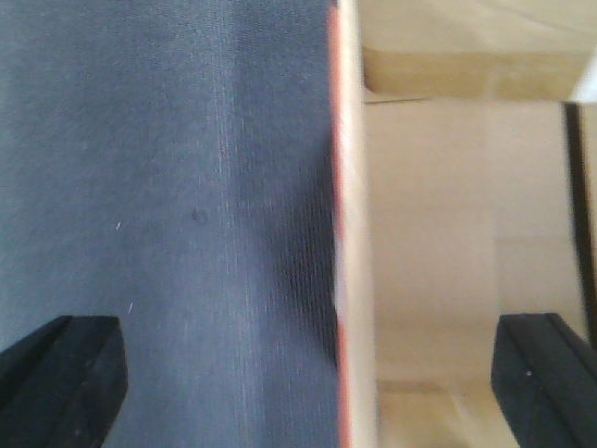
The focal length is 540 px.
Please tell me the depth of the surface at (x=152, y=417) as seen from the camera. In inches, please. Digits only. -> 12.3
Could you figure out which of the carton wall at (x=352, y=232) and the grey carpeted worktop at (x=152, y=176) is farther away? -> grey carpeted worktop
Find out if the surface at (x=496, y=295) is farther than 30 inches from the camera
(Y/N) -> N
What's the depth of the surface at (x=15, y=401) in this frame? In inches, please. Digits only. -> 3.4
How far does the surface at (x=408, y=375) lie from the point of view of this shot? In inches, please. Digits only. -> 11.8
